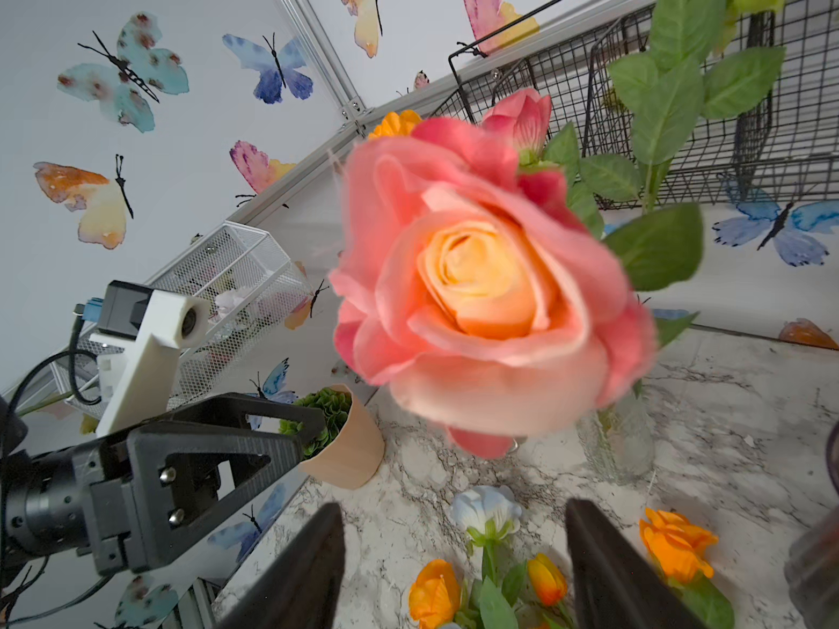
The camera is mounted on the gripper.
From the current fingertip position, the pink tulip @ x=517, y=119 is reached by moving 5.9 centimetres right, 9.3 centimetres up and 29.5 centimetres forward.
